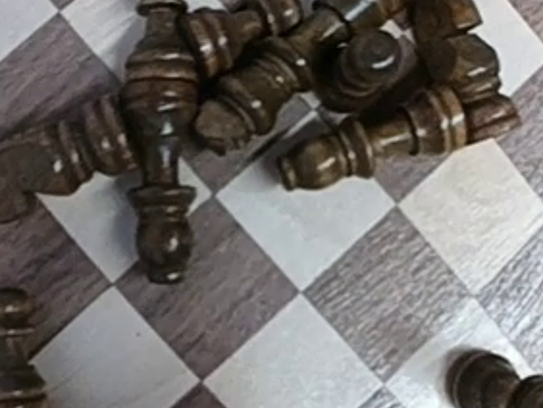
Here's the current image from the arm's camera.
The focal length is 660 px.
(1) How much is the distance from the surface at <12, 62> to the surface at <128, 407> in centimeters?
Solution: approximately 8.5 cm
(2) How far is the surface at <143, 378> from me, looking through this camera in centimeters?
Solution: approximately 14.5 cm
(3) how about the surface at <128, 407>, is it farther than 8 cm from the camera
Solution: yes
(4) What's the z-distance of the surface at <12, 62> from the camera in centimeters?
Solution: approximately 14.7 cm
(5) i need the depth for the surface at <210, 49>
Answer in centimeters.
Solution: approximately 13.7 cm
